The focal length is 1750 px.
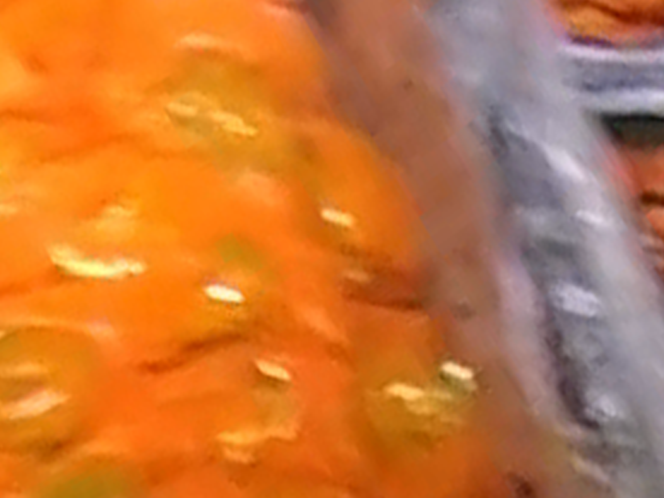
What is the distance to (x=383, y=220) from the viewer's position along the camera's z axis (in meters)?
0.679

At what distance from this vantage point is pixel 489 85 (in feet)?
1.758

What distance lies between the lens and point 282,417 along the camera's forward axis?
0.685m

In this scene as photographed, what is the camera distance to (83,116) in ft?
2.268

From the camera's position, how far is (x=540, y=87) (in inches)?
20.52

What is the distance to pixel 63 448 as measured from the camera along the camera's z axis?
0.652 metres

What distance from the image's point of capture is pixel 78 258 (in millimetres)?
671

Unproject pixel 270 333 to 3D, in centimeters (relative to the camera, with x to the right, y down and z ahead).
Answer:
(-2.4, 3.3, 69.2)

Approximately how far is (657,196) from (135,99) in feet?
1.150

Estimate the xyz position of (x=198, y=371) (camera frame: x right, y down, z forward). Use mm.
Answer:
(-51, 47, 676)

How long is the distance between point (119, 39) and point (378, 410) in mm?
181

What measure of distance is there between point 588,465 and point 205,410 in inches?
7.62

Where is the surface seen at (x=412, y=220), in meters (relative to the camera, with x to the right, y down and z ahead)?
(0.031, -0.011, 0.664)

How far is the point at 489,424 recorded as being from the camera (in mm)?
654

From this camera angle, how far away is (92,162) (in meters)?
0.683

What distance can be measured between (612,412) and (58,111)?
273mm

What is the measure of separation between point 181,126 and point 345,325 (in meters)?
0.102
